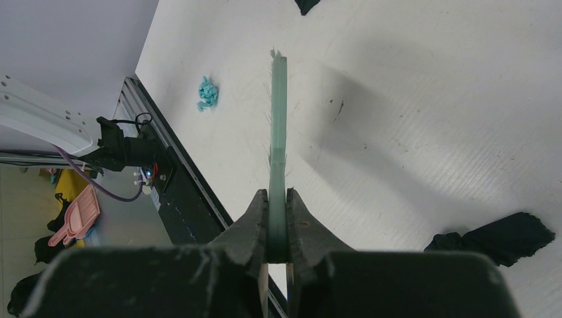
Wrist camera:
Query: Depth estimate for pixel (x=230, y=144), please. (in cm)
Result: ~45.8 centimeters
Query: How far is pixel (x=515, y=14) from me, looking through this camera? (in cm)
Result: ~22.7 centimeters
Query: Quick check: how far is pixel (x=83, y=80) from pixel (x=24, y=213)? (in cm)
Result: ~271.7 centimeters
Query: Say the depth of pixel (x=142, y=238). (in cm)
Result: ~64.9 centimeters
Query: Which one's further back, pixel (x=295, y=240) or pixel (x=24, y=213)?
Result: pixel (x=24, y=213)
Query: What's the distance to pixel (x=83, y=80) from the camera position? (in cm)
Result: ~75.5 centimeters
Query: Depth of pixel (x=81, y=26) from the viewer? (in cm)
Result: ~68.5 centimeters
